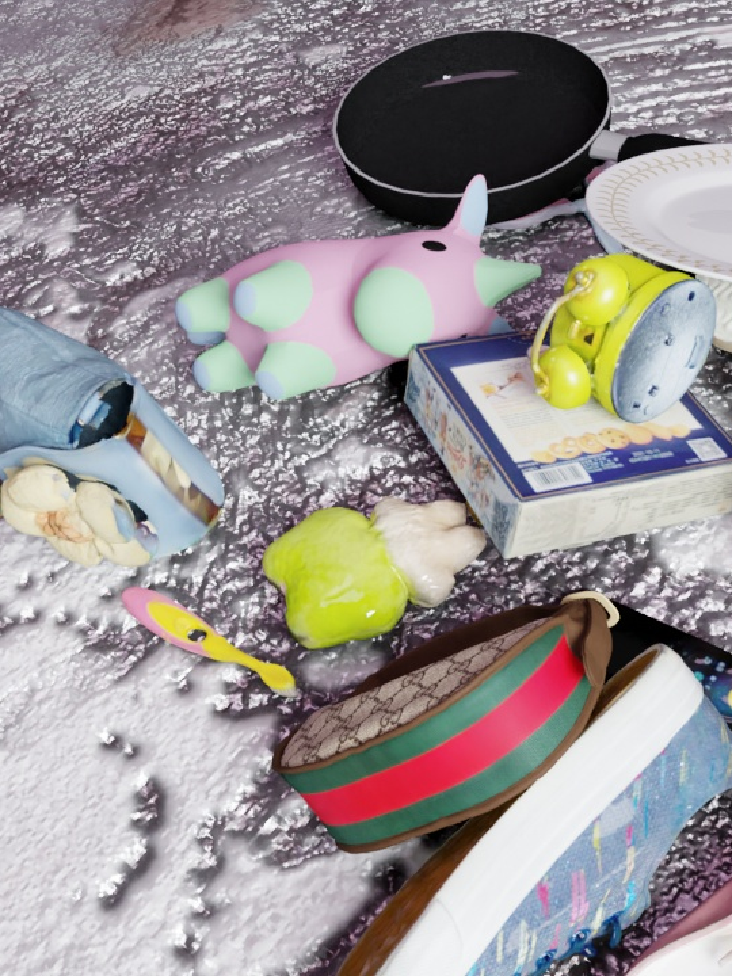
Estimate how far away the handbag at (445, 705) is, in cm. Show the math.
Opposite edges: (299, 794), (617, 615)
Actual size ~ 16.9 cm
Apparent size = sqrt((617 - 299)**2 + (794 - 615)**2) = 365 px
Focal length ~ 1240 px
Depth = focal length * actual size / apparent size = 1240 * 16.9 / 365 = 57.4 cm
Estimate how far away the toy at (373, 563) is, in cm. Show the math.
Opposite edges: (285, 619), (483, 532)
Actual size ~ 11.9 cm
Apparent size = sqrt((483 - 285)**2 + (619 - 532)**2) = 216 px
Depth = focal length * actual size / apparent size = 1240 * 11.9 / 216 = 68.3 cm
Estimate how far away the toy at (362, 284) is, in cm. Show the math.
Opposite edges: (200, 388), (540, 267)
Actual size ~ 22.7 cm
Apparent size = sqrt((540 - 200)**2 + (388 - 267)**2) = 361 px
Depth = focal length * actual size / apparent size = 1240 * 22.7 / 361 = 78.0 cm
